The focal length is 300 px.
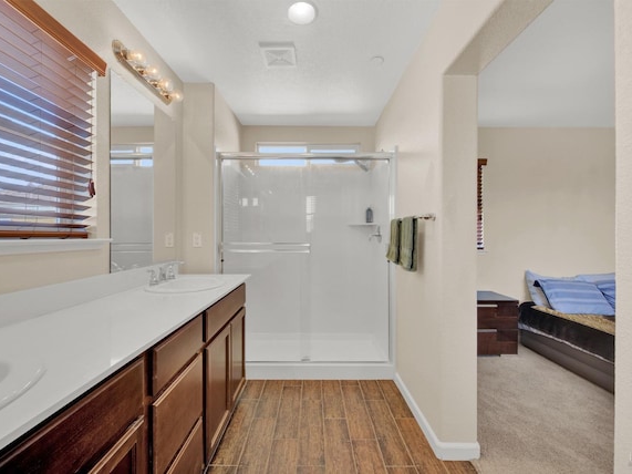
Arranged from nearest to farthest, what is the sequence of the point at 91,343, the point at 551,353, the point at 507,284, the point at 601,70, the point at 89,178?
the point at 91,343
the point at 89,178
the point at 601,70
the point at 551,353
the point at 507,284

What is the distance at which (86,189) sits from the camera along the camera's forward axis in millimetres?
1436

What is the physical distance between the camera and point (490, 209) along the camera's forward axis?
356 cm

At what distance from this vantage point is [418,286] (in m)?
2.07

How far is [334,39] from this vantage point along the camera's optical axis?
1947mm

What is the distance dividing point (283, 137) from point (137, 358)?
3.10m

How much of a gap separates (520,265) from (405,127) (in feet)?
7.93

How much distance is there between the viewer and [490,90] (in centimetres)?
273

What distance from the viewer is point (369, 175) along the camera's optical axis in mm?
2984

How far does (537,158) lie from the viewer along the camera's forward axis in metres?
3.59

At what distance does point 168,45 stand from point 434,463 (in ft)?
10.1

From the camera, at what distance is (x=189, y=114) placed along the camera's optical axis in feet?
8.18

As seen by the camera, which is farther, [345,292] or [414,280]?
[345,292]

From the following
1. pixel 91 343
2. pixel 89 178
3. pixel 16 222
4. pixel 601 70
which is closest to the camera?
pixel 91 343

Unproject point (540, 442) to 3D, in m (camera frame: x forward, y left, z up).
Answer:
(1.81, -1.36, -1.24)

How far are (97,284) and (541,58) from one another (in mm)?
3263

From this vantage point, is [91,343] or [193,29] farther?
[193,29]

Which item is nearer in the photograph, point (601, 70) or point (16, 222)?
point (16, 222)

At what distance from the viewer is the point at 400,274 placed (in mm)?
2533

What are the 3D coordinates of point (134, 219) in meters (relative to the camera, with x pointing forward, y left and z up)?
(1.85, 1.14, 0.11)

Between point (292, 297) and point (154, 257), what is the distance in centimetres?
136

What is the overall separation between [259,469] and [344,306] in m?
1.74

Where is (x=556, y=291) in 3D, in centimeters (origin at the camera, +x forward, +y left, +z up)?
(316, -253, -58)
